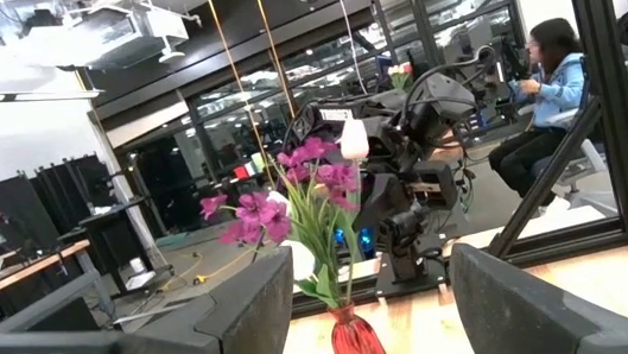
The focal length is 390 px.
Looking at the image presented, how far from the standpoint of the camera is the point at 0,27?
11.088ft

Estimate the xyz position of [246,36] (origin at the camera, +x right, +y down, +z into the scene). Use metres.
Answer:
(-0.778, -1.636, 4.614)

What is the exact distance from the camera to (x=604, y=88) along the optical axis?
512 millimetres

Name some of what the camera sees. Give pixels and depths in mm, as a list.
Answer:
- table (492, 351): 79 mm

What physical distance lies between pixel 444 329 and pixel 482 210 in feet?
7.676

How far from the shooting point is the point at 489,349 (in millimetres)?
80

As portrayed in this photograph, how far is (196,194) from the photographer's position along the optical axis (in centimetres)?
504.4

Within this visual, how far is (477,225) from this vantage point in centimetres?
243.1

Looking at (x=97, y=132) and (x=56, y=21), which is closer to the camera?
(x=56, y=21)

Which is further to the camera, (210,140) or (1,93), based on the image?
(210,140)

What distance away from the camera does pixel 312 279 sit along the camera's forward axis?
41.2 centimetres

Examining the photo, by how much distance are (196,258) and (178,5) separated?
284.9 cm

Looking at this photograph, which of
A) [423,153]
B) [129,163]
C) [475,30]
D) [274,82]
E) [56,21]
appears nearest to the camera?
[423,153]

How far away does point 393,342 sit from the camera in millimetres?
545

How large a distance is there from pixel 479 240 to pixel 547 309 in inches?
29.11

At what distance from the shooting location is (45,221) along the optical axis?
12.301ft

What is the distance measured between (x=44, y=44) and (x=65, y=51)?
9.85 inches

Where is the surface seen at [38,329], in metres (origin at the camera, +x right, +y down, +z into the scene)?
(-1.949, 1.086, 2.789)
